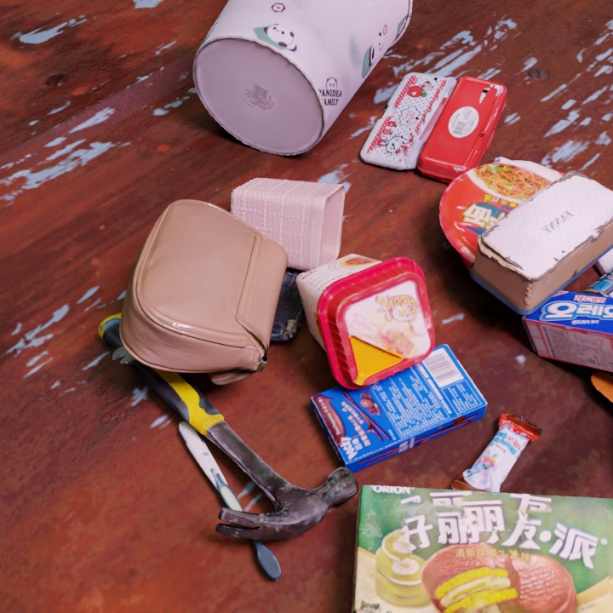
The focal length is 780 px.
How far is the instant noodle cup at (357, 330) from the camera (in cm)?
79.6
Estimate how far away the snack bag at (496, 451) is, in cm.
74.9
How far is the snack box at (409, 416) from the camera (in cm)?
78.2
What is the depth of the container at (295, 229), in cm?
88.7
